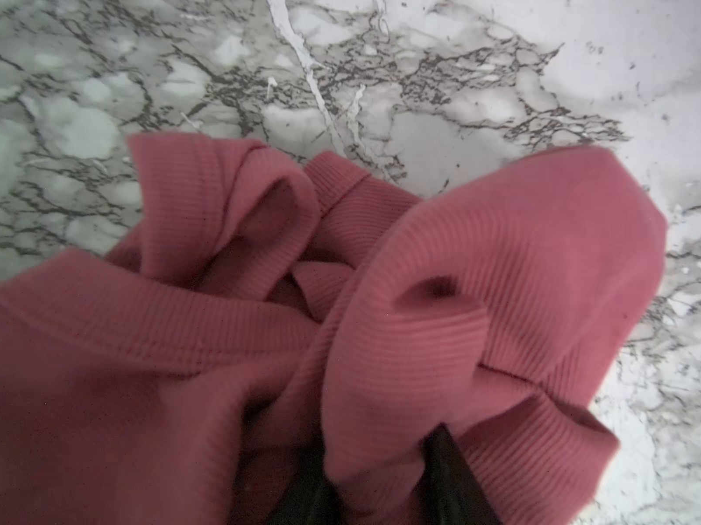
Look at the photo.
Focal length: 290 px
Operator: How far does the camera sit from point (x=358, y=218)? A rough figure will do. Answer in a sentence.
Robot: I'd estimate 5 inches.
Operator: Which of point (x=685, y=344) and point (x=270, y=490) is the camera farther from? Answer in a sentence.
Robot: Point (x=685, y=344) sits farther back.
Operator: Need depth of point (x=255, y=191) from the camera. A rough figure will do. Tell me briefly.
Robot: 4 inches.
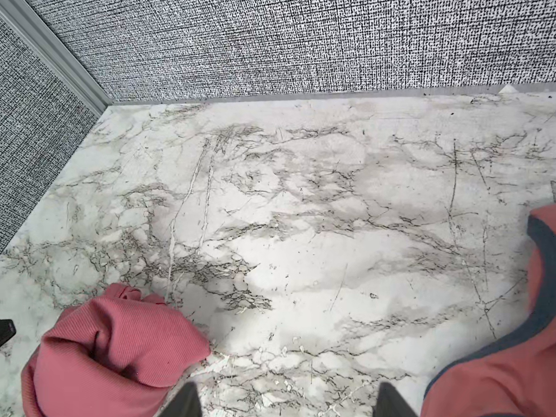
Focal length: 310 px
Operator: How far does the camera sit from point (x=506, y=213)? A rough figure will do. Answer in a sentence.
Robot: I'd estimate 12 inches.
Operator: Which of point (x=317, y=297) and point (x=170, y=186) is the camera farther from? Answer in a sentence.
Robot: Point (x=170, y=186) sits farther back.
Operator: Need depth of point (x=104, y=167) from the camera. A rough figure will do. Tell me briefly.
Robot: 24 inches.
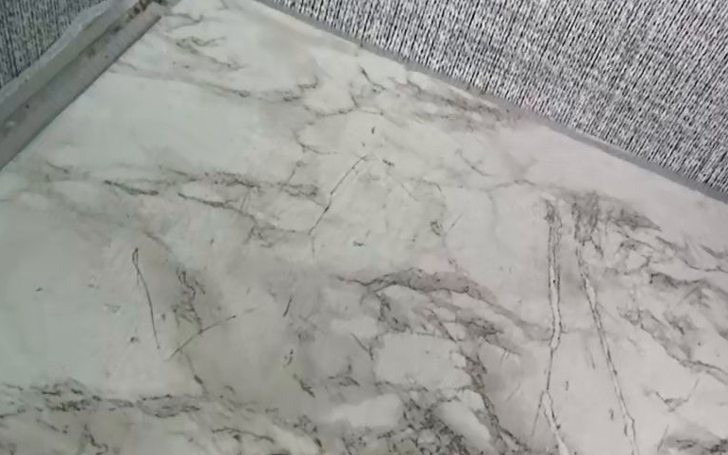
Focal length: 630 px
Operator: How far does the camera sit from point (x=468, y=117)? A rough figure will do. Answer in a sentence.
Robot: I'd estimate 21 inches.
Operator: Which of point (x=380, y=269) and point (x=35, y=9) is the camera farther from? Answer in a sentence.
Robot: Point (x=35, y=9) sits farther back.
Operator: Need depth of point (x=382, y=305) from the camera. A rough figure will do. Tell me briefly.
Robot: 17 inches.
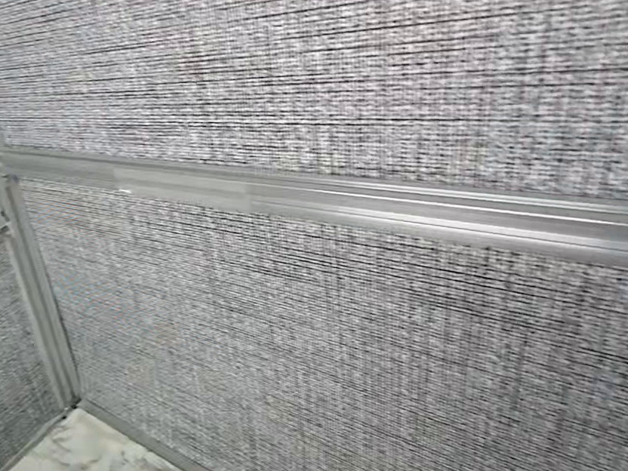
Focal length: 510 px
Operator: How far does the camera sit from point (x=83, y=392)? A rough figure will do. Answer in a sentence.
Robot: I'd estimate 36 inches.
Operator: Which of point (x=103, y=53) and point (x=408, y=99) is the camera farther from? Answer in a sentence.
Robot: Point (x=103, y=53) sits farther back.
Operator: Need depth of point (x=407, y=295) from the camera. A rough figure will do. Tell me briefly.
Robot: 21 inches.
